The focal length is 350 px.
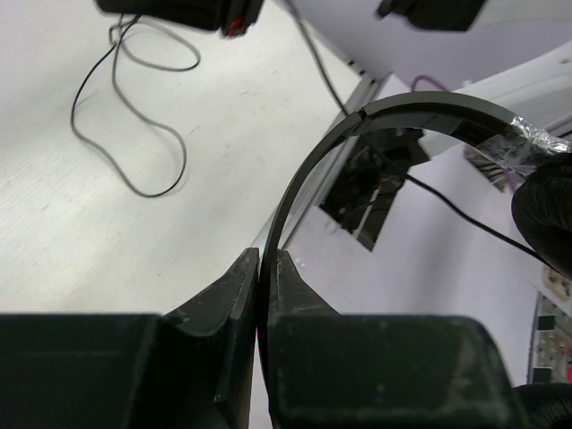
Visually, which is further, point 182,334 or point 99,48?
point 99,48

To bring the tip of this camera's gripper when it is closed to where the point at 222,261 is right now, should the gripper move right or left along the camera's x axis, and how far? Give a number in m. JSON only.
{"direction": "left", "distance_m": 0.066}

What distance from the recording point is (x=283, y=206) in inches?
5.01

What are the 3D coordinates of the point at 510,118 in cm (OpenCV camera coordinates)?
(8.9, -3.8, 13.3)

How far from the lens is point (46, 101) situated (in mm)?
411

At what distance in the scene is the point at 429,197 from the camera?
2.148ft

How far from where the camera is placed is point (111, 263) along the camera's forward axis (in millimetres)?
383

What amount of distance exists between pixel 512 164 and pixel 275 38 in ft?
1.874

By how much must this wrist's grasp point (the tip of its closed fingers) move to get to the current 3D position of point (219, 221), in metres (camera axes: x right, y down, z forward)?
(-0.072, -0.013, 0.306)

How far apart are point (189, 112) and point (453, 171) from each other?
1.761 feet

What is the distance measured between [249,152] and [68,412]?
0.498 m

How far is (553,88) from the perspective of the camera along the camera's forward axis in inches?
14.41

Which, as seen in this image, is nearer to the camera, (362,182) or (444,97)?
(444,97)

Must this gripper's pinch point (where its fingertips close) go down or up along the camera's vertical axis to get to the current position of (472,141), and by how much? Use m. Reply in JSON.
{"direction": "up", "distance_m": 0.049}

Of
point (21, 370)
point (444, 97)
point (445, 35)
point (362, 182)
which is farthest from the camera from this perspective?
point (445, 35)

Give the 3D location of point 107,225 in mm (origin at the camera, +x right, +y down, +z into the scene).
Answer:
(-194, 9, 394)

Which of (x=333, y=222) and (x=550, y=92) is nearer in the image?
(x=550, y=92)

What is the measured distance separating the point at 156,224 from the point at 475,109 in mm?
365

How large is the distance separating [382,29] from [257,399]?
672mm

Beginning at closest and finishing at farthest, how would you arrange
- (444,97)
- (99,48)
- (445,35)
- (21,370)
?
(21,370), (444,97), (99,48), (445,35)

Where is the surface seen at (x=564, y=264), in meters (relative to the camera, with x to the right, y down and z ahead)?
(0.113, 0.019, 0.138)

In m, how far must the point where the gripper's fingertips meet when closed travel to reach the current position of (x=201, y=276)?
0.291

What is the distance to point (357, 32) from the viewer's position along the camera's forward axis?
27.33 inches

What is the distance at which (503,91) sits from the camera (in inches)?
15.50

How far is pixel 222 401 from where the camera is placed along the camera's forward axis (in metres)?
0.066

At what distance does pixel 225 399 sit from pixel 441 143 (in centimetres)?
46.3

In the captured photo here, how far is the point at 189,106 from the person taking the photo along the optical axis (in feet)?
1.624
